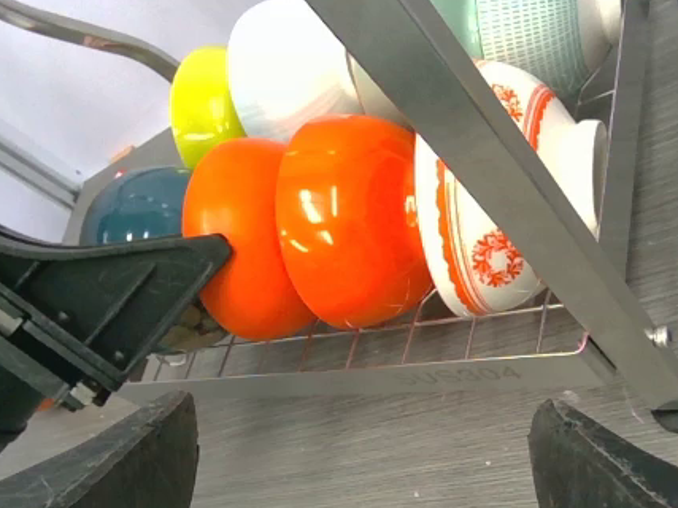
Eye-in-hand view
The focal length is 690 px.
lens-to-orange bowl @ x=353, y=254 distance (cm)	31.0
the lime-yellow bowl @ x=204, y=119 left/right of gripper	left
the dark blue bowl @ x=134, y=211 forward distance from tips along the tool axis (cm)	22.7
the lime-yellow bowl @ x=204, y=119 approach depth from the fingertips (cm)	30.7
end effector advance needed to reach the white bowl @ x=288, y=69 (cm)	28.7
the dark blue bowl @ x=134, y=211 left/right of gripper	left
